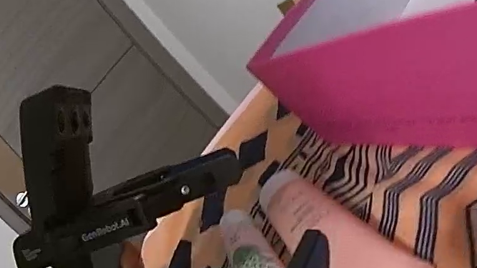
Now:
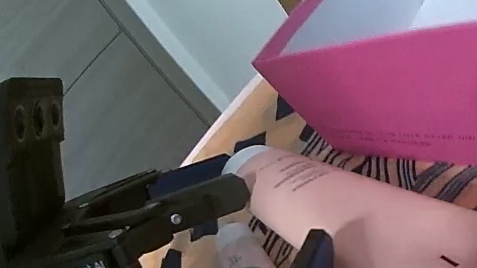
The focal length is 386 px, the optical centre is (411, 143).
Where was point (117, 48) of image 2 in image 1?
[130, 62]
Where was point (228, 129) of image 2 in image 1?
[235, 130]
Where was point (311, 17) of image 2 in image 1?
[300, 22]
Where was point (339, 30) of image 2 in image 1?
[326, 34]
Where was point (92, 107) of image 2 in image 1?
[108, 119]
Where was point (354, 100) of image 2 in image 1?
[332, 94]
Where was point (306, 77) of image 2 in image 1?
[290, 76]
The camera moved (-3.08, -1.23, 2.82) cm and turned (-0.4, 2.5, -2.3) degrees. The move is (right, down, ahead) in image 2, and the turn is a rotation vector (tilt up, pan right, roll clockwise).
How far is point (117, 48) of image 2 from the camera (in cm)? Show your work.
Same point in image 1: (130, 62)
Lens distortion: too large to triangulate
Estimated depth ≈ 103.8 cm
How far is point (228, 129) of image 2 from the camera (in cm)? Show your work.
Same point in image 1: (235, 130)
Lens distortion: too large to triangulate
Estimated depth ≈ 46.1 cm
